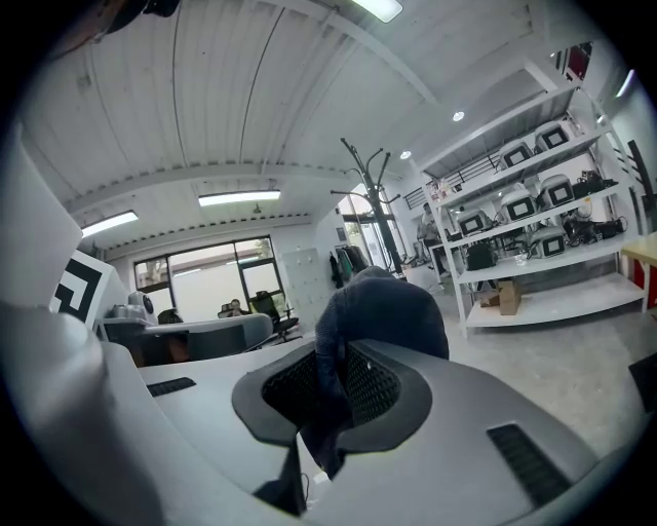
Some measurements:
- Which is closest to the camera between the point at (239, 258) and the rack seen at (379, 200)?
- The rack seen at (379, 200)
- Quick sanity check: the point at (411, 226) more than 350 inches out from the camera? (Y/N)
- N
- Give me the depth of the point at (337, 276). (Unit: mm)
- 4269 millimeters
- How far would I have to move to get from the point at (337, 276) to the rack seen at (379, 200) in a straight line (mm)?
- 3623 millimeters
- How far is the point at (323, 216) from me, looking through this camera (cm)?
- 396.6 centimeters
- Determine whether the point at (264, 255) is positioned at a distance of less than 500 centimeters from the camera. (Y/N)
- Y
